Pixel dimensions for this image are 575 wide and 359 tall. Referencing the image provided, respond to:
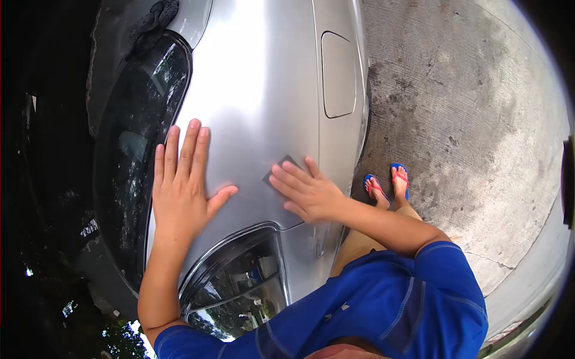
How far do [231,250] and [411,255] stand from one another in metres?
0.387

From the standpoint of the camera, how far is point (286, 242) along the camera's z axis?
46.5 cm

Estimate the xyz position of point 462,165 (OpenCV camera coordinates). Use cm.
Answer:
(105.6, -10.6, 79.2)

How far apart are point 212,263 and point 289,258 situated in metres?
0.241

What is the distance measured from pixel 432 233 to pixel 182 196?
44.9 centimetres

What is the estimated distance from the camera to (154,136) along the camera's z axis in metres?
0.231

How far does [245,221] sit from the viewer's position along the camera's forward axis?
14.19 inches

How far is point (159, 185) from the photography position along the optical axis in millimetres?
223

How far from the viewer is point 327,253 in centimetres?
84.6

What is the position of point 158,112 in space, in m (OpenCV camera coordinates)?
(-0.222, -0.115, 0.226)

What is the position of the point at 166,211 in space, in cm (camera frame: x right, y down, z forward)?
(-18.4, 4.1, 21.9)

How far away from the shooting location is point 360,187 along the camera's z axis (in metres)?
1.290

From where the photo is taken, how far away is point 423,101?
794 millimetres

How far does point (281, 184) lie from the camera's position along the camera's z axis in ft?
1.131

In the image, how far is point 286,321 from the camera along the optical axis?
8.75 inches
